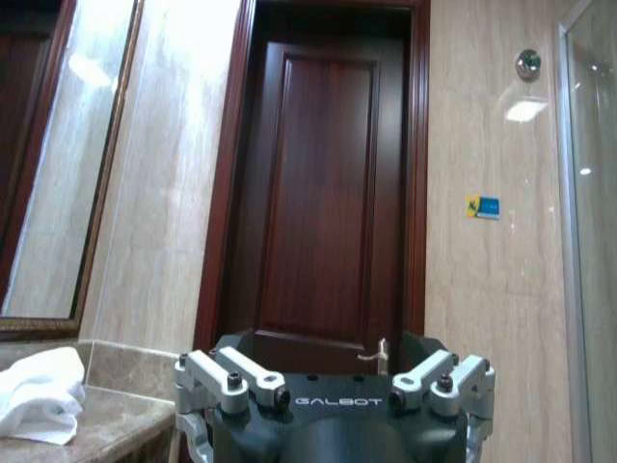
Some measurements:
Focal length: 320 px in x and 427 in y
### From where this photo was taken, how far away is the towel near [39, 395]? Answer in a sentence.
The z-distance from the camera to the towel near [39, 395] is 70.8 cm.

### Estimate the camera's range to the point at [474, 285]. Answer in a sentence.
From the lens, the point at [474, 285] is about 110.4 cm away.

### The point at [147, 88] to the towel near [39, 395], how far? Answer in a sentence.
As the crow flies, the point at [147, 88] to the towel near [39, 395] is 95.7 cm.

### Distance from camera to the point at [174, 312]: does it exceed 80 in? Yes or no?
No

